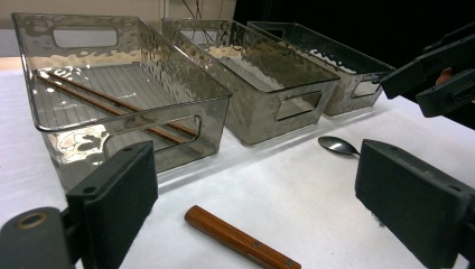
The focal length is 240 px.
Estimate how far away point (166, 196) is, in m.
0.220
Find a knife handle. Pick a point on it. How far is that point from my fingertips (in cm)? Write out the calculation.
Where the fingertips would meet: pixel (258, 150), depth ≈ 11.4 cm
Knife handle: pixel (202, 220), depth ≈ 19.6 cm
Ahead = object depth − fingertip depth = 19.6 − 11.4 = 8.2 cm
Right of the fingertips ≈ -3.8 cm
Down from the fingertips ≈ 6.2 cm
Straight-line distance = √(ahead² + right² + down²) = √(8.2² + (-3.8)² + 6.2²) = 11.0 cm
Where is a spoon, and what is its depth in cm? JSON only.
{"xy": [332, 142], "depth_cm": 33.8}
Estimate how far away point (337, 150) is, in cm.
32.6
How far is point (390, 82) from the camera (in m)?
0.260
